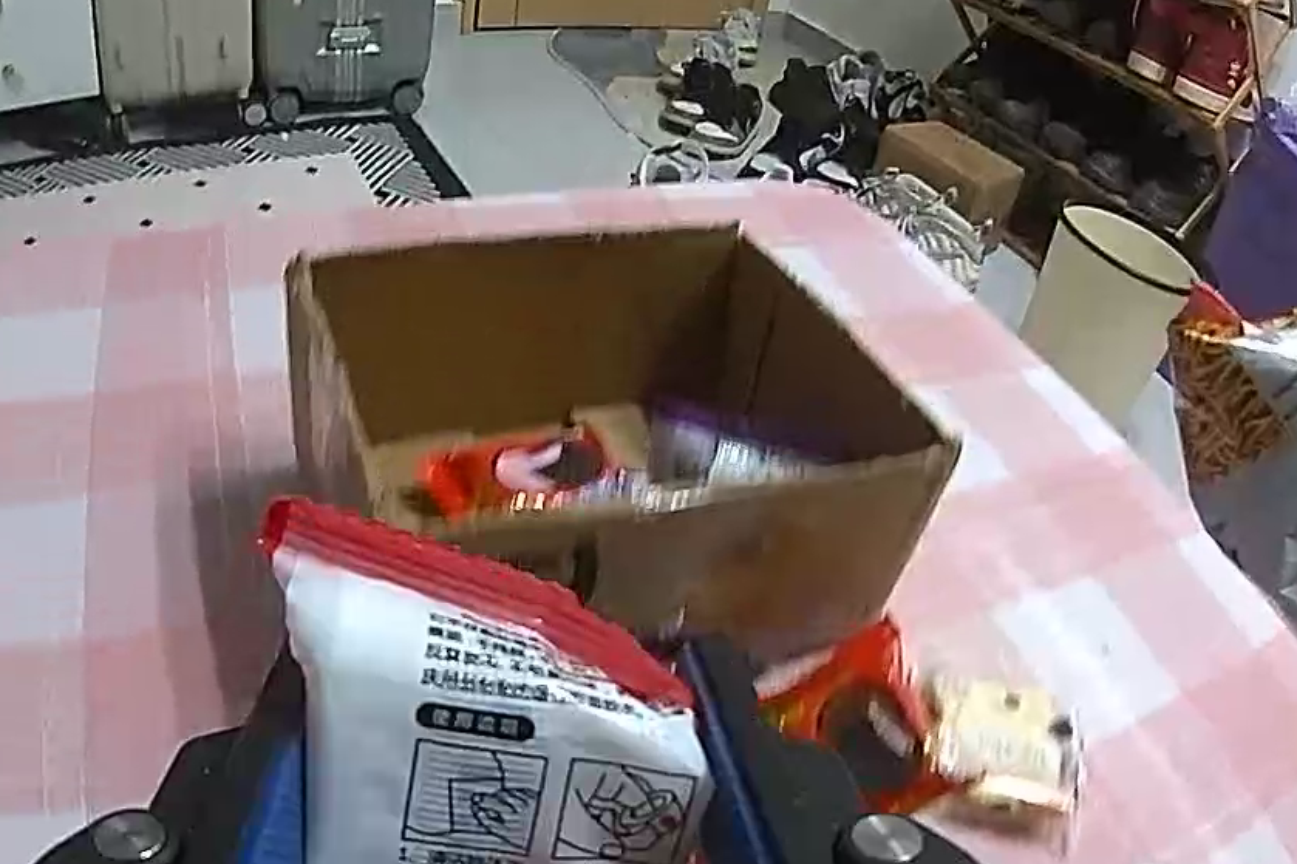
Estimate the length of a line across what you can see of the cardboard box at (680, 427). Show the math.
Actual size ~ 29.6 cm
Edges: (295, 261), (921, 531)
Size in pixels = sqrt((921 - 295)**2 + (531 - 261)**2) = 682 px
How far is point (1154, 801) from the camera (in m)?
0.358
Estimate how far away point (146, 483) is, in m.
0.468
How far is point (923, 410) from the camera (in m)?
0.377
